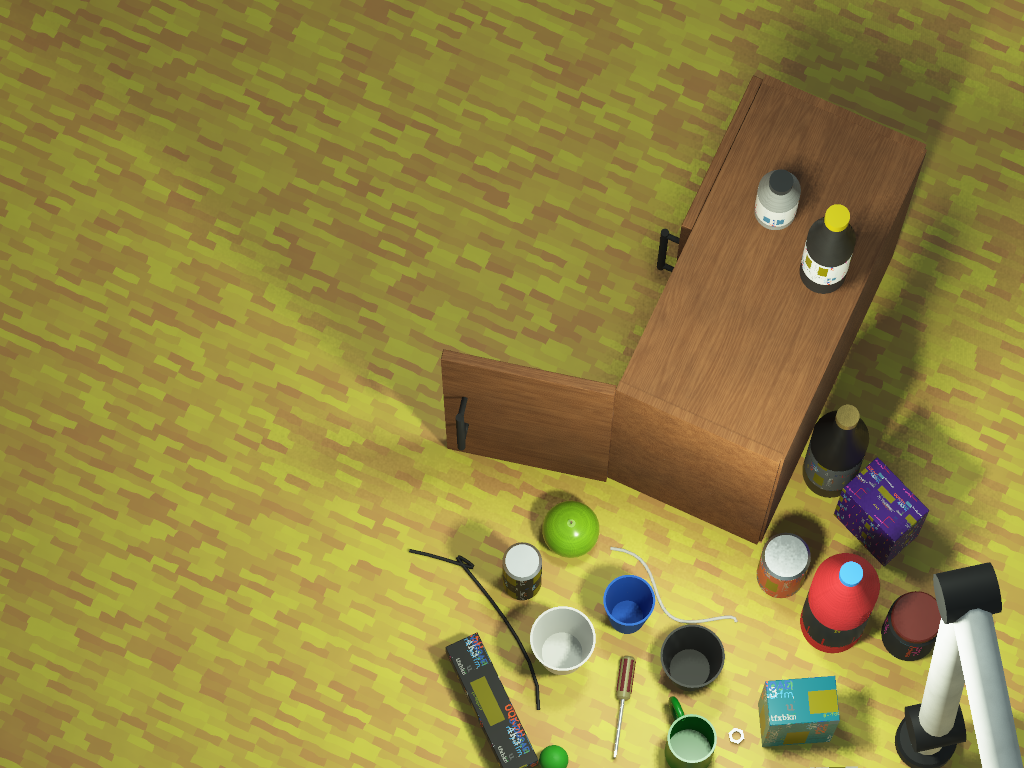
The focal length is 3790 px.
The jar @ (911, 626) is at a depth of 17 feet.
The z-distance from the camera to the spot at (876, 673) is 17 feet.
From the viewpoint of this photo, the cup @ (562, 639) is 17 feet away.
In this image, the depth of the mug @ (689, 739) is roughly 17 feet.
